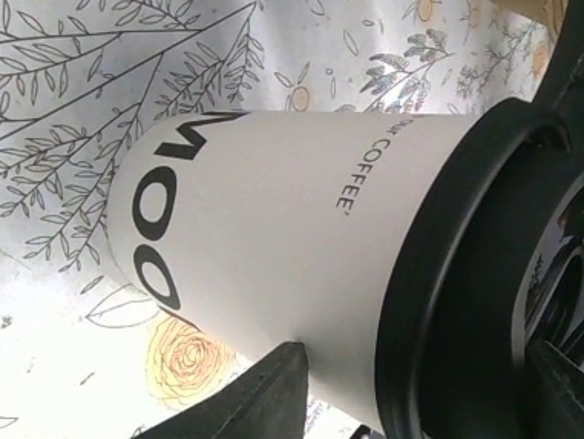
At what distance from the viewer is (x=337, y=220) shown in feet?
0.443

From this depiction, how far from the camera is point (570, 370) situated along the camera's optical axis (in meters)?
0.111

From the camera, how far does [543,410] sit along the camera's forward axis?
0.348 ft

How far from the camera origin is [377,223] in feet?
0.419

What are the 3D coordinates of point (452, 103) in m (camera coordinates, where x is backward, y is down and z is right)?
(-0.333, -0.059, 0.083)

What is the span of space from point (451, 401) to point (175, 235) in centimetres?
8.4

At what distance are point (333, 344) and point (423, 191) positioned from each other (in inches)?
1.41

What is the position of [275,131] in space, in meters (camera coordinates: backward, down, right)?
(-0.169, -0.022, -0.003)

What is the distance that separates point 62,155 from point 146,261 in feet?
0.114

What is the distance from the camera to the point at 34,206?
18.6 centimetres

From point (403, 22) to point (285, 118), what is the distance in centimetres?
13.8

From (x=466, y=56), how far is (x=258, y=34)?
0.480 feet

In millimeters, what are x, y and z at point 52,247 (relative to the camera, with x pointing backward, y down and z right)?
(-192, 8, -62)

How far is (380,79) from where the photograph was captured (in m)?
0.285

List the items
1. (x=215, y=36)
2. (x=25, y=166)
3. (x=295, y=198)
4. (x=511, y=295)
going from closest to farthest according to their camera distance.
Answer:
(x=511, y=295)
(x=295, y=198)
(x=25, y=166)
(x=215, y=36)

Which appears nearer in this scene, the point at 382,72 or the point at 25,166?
the point at 25,166

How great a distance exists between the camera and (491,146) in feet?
0.397

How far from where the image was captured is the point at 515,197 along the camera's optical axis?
0.387 ft

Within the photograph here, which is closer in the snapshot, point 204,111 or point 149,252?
point 149,252

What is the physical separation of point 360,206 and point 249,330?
0.043 meters

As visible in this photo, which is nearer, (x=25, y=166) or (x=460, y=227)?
(x=460, y=227)

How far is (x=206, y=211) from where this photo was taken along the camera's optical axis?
165 mm

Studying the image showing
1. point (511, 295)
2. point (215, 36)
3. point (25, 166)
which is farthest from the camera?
point (215, 36)
